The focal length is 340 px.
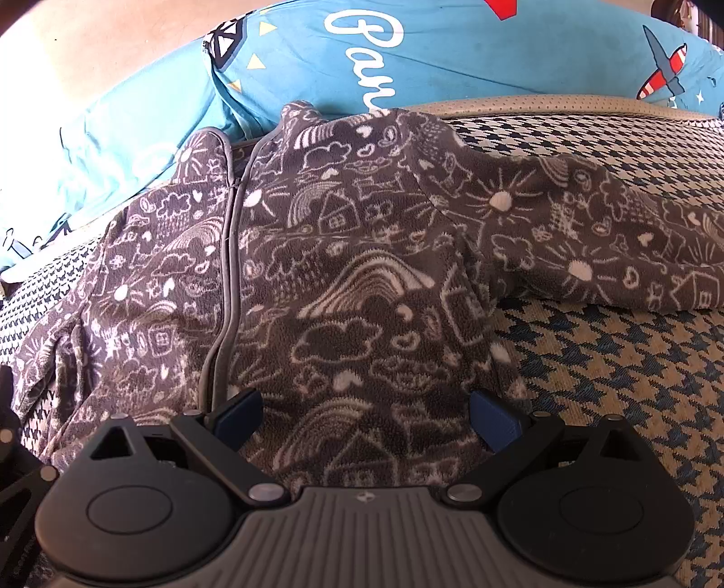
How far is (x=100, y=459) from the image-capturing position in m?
0.060

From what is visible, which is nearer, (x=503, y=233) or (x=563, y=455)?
(x=563, y=455)

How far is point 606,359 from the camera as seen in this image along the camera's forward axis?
0.481 feet

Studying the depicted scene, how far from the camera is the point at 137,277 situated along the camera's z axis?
239mm

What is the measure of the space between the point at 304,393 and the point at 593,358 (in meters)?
0.151

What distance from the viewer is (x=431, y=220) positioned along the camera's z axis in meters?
0.203

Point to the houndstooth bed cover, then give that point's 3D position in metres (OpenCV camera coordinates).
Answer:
[611,362], at (0.133, 0.026, 0.145)

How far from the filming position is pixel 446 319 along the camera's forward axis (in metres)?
0.149

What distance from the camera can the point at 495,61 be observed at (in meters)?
0.288

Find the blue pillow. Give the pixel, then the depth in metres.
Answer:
(452,53), 0.286 metres

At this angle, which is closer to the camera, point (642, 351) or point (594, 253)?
point (642, 351)

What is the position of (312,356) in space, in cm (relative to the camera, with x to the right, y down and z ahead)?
(-2.6, 2.1, 16.4)

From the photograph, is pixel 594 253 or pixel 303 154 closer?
pixel 594 253

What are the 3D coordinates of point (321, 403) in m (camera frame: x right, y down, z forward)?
(-0.019, 0.040, 0.148)

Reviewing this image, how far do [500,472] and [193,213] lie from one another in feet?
1.018

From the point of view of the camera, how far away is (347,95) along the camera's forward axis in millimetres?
319

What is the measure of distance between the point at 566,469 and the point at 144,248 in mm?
335

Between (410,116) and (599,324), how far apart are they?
206 millimetres

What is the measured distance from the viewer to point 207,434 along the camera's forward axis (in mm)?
76
